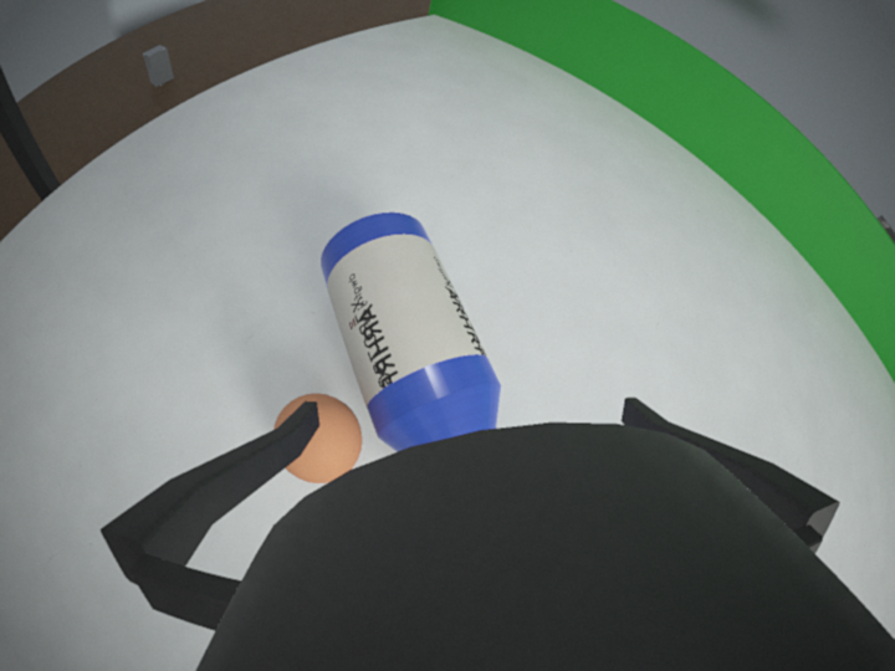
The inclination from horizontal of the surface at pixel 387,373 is 41°.
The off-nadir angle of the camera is 29°.
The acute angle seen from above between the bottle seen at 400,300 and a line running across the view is 67°.
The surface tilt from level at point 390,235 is 5°.
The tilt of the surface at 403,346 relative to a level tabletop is 21°.
